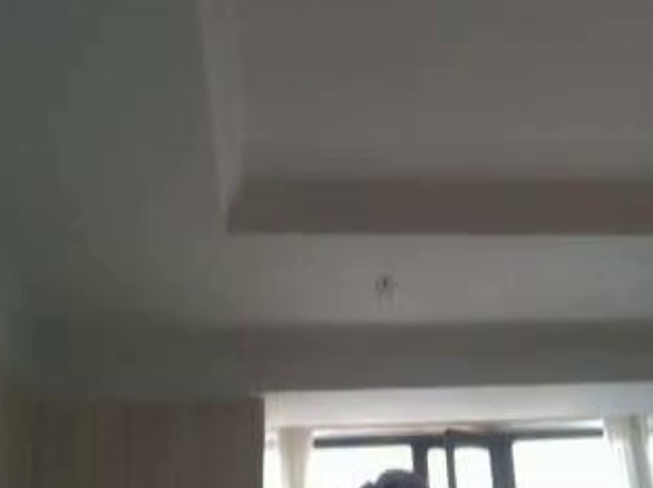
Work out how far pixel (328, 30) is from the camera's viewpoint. About 207 centimeters.
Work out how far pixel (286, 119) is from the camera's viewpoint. About 241 centimeters.
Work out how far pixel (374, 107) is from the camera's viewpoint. About 237 centimeters.
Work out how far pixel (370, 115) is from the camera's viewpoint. About 241 centimeters.
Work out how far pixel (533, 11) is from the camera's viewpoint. About 204 centimeters.
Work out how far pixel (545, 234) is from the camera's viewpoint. About 280 centimeters.
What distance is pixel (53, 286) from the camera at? About 306 centimeters.
